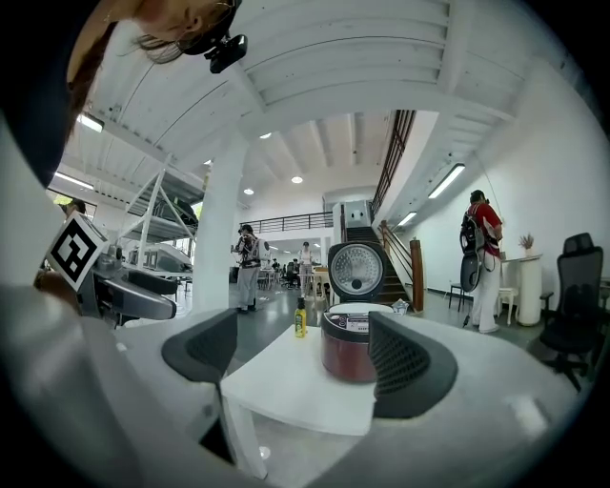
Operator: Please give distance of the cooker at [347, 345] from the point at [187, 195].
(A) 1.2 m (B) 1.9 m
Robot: (B)
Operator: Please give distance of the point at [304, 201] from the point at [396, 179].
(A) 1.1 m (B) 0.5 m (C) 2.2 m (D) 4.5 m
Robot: (D)
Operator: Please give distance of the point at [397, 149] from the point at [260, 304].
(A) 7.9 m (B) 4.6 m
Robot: (B)
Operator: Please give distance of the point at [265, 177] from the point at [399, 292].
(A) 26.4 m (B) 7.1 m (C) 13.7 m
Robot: (B)
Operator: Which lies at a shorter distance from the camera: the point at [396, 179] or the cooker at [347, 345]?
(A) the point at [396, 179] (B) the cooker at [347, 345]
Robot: (B)
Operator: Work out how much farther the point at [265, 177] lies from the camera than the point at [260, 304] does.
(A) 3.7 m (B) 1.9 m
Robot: (A)
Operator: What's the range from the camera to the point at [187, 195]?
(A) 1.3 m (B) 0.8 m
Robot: (A)
